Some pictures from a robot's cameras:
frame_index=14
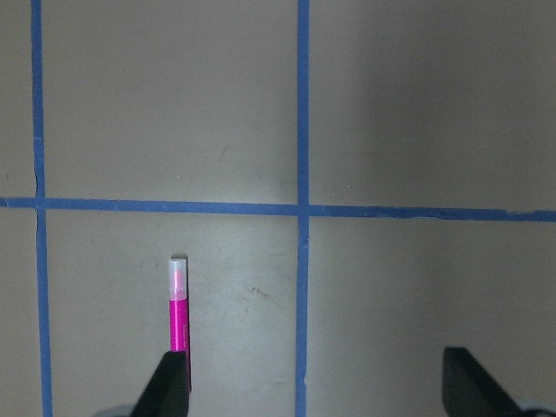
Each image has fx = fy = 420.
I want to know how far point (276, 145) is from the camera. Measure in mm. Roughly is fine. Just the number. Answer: 341
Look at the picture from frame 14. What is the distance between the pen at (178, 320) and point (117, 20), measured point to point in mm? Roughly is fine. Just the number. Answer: 258
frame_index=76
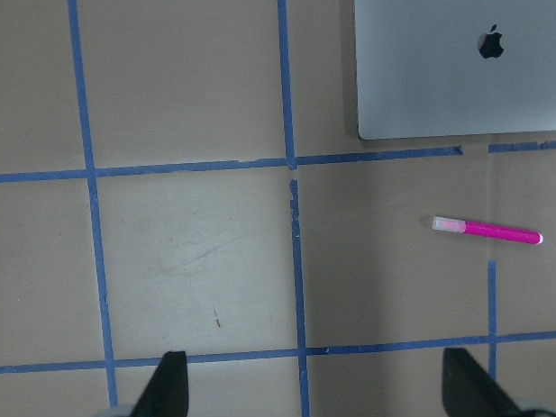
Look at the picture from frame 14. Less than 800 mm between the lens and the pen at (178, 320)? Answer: yes
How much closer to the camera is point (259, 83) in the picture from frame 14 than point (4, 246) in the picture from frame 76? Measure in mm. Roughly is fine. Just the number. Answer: 169
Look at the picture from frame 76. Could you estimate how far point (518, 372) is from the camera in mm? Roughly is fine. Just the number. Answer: 528
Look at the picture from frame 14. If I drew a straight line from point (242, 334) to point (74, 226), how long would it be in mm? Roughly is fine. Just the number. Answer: 175
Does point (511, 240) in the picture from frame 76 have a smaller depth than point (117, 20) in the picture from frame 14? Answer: no
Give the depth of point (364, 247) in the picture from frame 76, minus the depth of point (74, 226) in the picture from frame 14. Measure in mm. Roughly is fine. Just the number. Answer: 140
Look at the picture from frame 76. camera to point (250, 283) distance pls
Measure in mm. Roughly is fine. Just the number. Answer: 512
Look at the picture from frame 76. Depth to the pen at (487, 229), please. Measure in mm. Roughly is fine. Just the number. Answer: 495
